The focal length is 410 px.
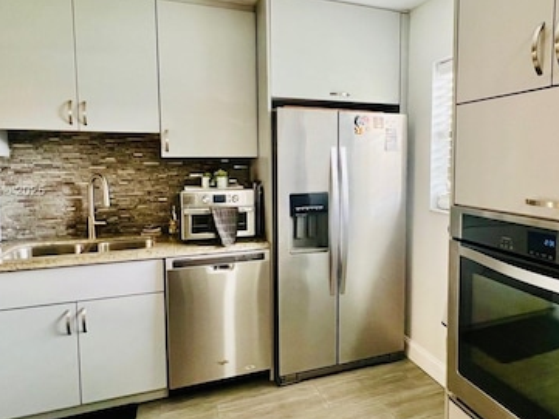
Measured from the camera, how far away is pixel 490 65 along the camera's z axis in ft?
3.83

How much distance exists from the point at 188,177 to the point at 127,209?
434 mm

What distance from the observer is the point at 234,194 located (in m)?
2.63

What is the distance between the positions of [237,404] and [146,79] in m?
1.98

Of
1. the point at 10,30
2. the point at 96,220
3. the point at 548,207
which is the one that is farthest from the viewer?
the point at 96,220

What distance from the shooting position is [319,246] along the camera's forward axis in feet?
8.52

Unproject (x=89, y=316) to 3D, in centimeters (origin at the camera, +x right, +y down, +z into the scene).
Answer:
(-96, 55, 236)

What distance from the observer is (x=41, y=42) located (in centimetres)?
245

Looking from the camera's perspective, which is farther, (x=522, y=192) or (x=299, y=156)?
(x=299, y=156)

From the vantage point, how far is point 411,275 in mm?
2787

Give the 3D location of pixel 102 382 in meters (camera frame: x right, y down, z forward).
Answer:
(-0.91, 0.92, 2.42)

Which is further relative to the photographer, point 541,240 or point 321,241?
point 321,241

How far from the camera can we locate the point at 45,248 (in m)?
2.72

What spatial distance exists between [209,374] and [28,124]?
5.69ft

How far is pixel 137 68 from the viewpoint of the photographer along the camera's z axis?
2571mm

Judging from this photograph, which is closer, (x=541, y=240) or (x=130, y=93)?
(x=541, y=240)

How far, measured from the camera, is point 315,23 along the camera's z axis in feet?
8.17

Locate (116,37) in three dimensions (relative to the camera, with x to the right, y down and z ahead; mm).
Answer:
(-917, -1005, 2532)

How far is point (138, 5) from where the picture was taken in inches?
99.8

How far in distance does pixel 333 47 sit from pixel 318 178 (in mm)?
840

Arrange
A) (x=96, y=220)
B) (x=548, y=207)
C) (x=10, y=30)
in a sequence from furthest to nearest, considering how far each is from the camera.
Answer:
(x=96, y=220), (x=10, y=30), (x=548, y=207)

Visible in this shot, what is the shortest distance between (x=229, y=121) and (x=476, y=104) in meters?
1.76

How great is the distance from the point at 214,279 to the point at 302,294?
0.54 m
